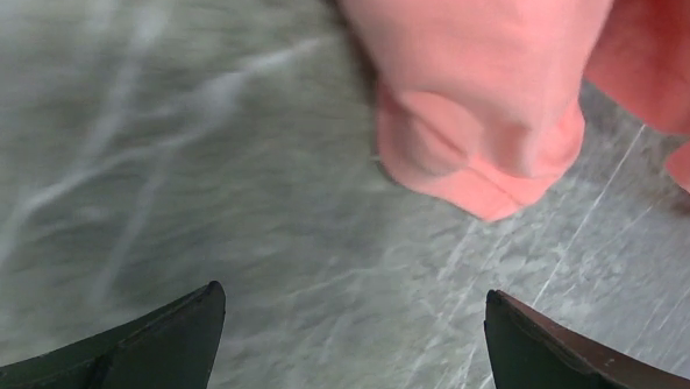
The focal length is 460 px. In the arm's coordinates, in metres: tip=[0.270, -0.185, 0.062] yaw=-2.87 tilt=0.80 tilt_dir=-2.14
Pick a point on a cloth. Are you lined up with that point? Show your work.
Cloth: at (482, 48)
Going straight down, the gripper lands at: (281, 249)
Gap right in the picture ≈ 0.047 m
Gap up in the picture ≈ 0.076 m
Picture right, in the arm's axes = (cos(yaw), sin(yaw)) = (cos(-2.87), sin(-2.87)) = (-0.963, -0.268)
Picture up, in the arm's axes = (-sin(yaw), cos(yaw)) = (0.268, -0.963)
Move = gap right × picture right + gap up × picture up = 0.047 × (-0.963, -0.268) + 0.076 × (0.268, -0.963) = (-0.025, -0.086) m
Goal = tip + move = (0.270, -0.185) + (-0.025, -0.086) = (0.245, -0.271) m
Distance to move = √((-0.025)² + (-0.086)²) = 0.090 m
Lined up (within 0.02 m)? 0.090 ≥ 0.02, so no
